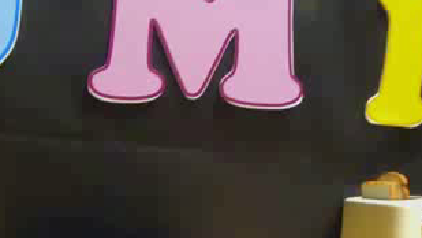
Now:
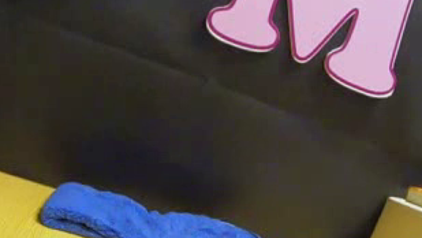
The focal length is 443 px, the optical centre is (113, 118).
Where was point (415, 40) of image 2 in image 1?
[309, 38]
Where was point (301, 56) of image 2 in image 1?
[192, 93]
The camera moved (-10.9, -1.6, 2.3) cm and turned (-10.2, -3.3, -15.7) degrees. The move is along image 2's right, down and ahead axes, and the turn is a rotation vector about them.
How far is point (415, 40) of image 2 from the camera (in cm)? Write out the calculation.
In image 1: (309, 38)
Lens distortion: too large to triangulate
Depth ≈ 67.0 cm
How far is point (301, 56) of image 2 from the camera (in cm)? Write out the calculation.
In image 1: (192, 93)
Lens distortion: too large to triangulate
Depth ≈ 68.6 cm
